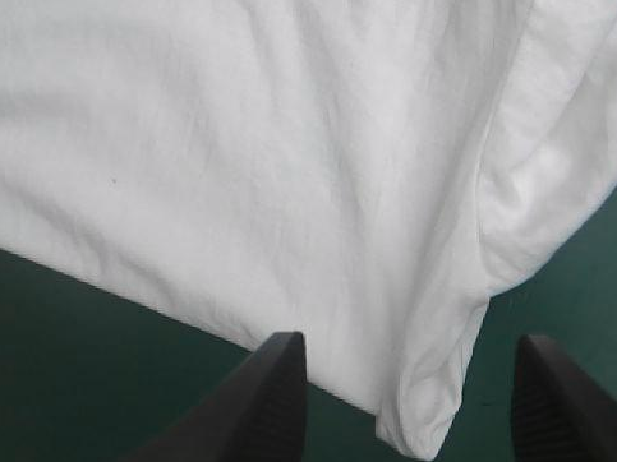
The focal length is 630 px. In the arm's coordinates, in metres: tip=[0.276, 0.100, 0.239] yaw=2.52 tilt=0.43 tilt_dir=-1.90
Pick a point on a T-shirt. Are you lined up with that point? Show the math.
T-shirt: at (316, 128)
Where the gripper would land: (445, 313)
Gap right in the image ~ -0.063 m
Gap up in the image ~ 0.079 m
Image right, in the arm's axes = (cos(yaw), sin(yaw)) = (cos(2.52), sin(2.52)) = (-0.813, 0.582)
Image up, in the arm's axes = (-sin(yaw), cos(yaw)) = (-0.582, -0.813)
Move = gap right * image right + gap up * image up = -0.063 * (-0.813, 0.582) + 0.079 * (-0.582, -0.813) = (0.005, -0.101) m
Goal = tip + move = (0.276, 0.100) + (0.005, -0.101) = (0.281, -0.001) m
Distance to move = sqrt(0.005**2 + (-0.101)**2) = 0.101 m
Lined up (within 0.02 m)? 0.101 >= 0.02, so no
